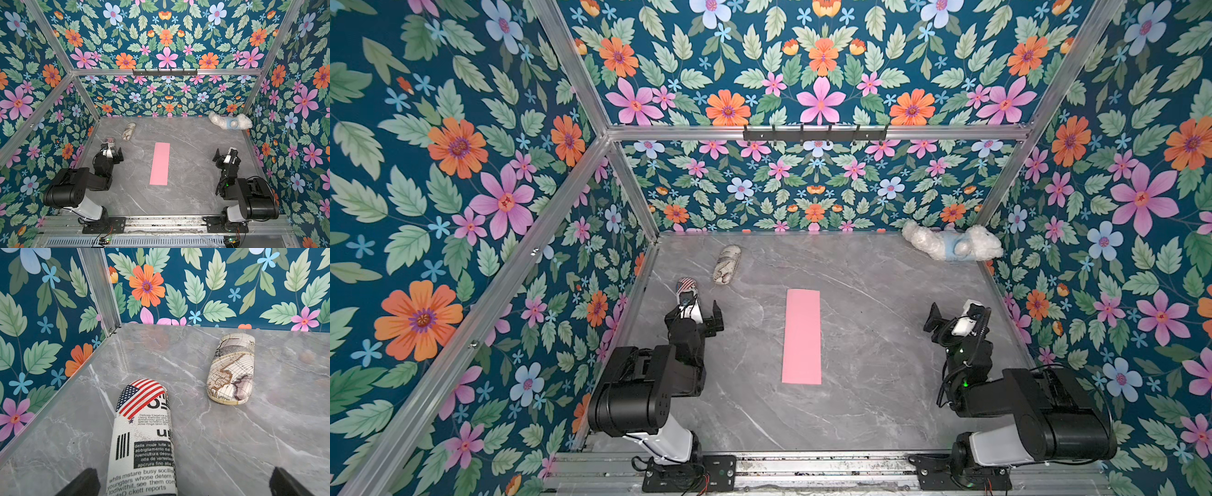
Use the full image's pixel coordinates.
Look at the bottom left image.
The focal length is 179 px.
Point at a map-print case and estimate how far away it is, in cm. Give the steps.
Location: (233, 369)
Opposite edges: (210, 366), (253, 371)
Apparent size = √((253 − 210)² + (371 − 366)²) = 43 px
Real size ≈ 6.0 cm
Distance from the camera = focal length × real size / apparent size = 179 × 6.0 / 43 = 25.0 cm
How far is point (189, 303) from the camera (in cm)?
42.1
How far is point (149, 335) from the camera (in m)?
0.43
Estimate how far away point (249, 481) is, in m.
0.18
